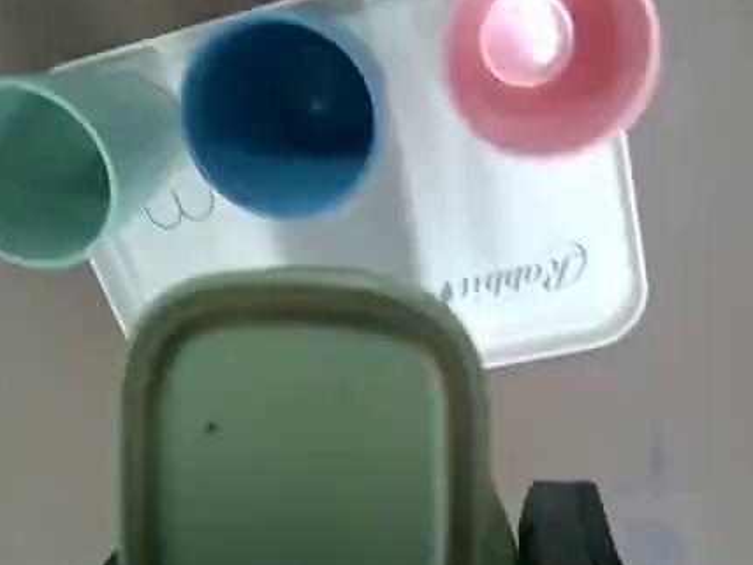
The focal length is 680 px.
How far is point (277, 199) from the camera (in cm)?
27.8
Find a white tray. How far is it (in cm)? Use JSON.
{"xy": [555, 287], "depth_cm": 39.0}
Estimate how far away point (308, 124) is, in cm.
35.5
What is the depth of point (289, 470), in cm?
9.7
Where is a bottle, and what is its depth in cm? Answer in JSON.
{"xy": [307, 491], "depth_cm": 9.7}
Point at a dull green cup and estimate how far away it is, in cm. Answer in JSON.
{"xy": [23, 171], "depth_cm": 31.9}
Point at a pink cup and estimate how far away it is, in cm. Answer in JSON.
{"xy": [551, 39], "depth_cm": 33.5}
